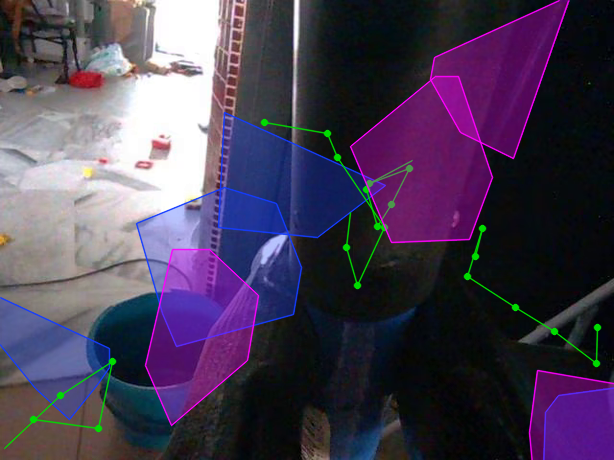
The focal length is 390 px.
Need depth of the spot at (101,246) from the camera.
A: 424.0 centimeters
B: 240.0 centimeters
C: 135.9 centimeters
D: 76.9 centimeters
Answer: C
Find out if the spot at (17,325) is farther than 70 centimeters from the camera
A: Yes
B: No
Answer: A
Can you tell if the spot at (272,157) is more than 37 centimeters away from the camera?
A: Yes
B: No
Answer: A
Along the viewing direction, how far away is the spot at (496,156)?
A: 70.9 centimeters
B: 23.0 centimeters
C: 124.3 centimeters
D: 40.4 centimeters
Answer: A
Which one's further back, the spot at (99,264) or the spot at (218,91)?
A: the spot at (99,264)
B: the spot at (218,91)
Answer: A
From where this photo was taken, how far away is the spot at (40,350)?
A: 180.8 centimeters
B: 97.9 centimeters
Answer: B
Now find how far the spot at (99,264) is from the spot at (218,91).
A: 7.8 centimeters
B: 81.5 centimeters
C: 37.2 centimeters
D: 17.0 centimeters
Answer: B
